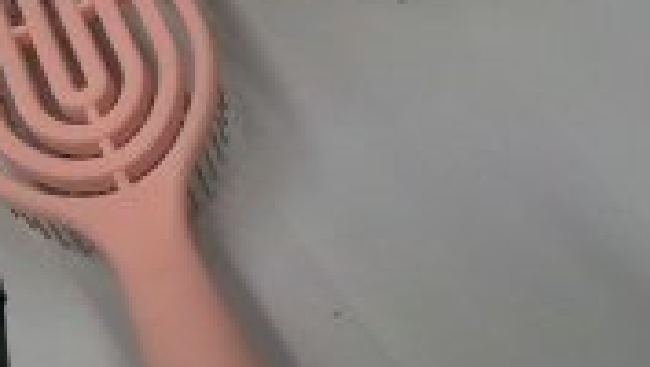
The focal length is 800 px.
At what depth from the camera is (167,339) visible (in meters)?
0.174

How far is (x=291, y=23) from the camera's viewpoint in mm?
259

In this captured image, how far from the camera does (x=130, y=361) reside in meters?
0.200

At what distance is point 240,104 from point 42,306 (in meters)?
0.082

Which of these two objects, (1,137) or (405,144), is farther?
(405,144)

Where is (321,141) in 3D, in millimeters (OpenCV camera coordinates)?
(-1, -12, 235)

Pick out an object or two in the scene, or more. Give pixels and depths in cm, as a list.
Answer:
- brush (134, 218): 19.2 cm

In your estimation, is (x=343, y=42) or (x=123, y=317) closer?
(x=123, y=317)

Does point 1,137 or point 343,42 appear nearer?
point 1,137

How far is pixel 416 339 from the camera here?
0.202m

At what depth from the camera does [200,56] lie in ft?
0.663

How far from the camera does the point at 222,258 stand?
21.5cm

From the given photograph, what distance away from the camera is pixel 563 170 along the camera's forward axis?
22.8 centimetres

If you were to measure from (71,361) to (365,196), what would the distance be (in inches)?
3.54

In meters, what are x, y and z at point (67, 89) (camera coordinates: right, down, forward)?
(-0.066, -0.024, 0.206)

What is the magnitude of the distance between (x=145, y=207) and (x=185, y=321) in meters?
0.033

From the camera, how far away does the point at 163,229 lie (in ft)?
0.626

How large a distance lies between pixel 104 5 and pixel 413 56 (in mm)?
93
